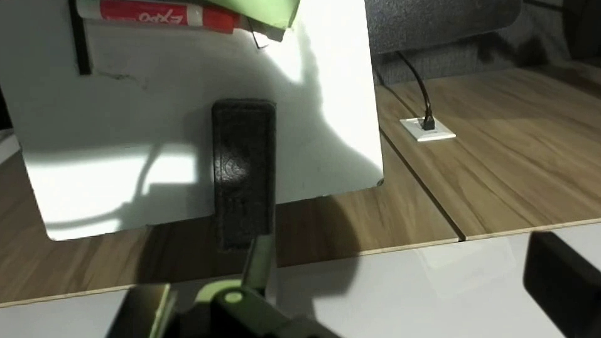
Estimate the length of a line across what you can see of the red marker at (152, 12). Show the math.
True size ≈ 12.0 cm
Endpoints: (76, 5), (239, 21)
Size in pixels = sqrt((239 - 76)^2 + (21 - 5)^2) = 164 px
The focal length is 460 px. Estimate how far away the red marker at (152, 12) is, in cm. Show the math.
Distance = focal length * true size / size in pixels = 460 * 12.0 / 164 = 33.7 cm
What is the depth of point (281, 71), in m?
0.383
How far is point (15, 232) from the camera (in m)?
0.781
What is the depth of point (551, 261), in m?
0.144
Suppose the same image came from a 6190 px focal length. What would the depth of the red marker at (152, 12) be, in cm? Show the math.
Distance = focal length * true size / size in pixels = 6190 * 12.0 / 164 = 452.9 cm
